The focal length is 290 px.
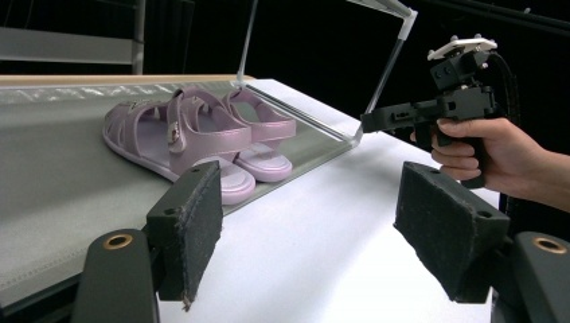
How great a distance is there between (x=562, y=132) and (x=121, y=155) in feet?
3.783

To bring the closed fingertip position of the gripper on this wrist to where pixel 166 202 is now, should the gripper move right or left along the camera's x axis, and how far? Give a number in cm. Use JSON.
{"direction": "left", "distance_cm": 4.1}

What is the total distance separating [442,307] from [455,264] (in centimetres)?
18.6

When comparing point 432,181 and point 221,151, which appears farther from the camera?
point 221,151

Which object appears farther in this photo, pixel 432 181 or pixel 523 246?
pixel 432 181

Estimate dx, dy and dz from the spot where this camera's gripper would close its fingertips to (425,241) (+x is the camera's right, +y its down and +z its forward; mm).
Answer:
(31, 17, -28)

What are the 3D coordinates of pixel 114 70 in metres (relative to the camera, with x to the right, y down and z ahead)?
(-1.060, -0.568, 1.817)

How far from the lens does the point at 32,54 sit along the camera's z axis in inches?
56.89

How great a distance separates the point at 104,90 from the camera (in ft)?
1.204

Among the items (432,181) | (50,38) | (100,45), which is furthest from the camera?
(100,45)

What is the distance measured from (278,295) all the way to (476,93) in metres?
0.272

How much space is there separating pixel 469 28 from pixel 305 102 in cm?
76.4

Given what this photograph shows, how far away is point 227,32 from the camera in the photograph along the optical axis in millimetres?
1729

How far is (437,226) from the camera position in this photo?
7.9 centimetres

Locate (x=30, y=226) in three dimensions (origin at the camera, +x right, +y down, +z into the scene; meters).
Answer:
(-0.157, 0.041, 0.179)

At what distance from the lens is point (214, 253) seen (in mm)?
204

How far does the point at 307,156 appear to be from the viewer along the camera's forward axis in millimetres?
372

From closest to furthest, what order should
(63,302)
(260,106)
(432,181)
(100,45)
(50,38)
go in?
(63,302) → (432,181) → (260,106) → (50,38) → (100,45)

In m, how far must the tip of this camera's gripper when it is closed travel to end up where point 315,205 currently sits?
0.182

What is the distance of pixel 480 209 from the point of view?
0.069 metres

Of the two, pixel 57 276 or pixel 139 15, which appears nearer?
pixel 57 276

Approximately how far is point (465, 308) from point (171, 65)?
2.071 m

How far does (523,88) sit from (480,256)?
1122 millimetres

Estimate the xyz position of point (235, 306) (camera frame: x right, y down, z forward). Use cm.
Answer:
(-2.9, 8.7, 17.4)

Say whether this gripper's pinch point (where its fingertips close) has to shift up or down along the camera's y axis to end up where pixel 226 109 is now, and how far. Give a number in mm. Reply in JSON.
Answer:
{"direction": "up", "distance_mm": 53}

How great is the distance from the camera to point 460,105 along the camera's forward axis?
28.8 centimetres

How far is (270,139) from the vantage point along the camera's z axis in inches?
10.51
